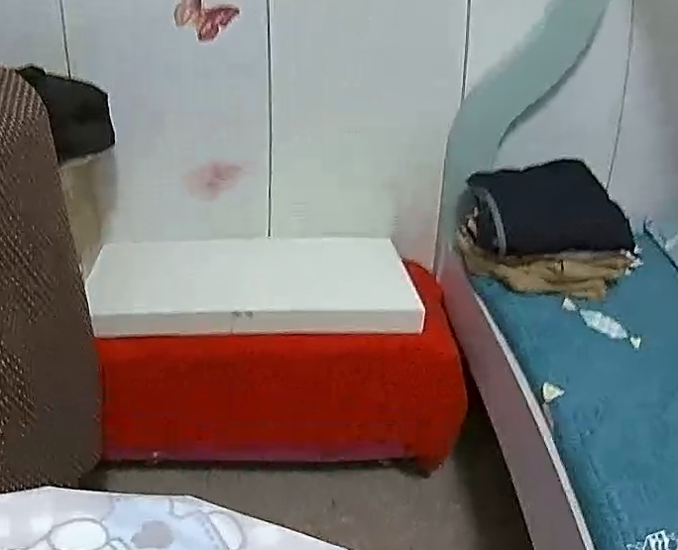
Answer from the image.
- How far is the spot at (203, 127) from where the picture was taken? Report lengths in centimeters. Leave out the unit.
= 119.5
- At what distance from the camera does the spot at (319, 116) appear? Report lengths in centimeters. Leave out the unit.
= 121.8
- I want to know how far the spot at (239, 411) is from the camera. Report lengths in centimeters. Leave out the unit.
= 109.3
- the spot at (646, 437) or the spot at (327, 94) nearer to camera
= spot at (646, 437)
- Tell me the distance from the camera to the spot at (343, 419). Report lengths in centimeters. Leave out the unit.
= 113.2
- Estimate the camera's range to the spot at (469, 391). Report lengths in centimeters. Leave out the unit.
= 124.0
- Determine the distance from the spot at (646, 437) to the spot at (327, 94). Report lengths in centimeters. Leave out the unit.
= 83.9
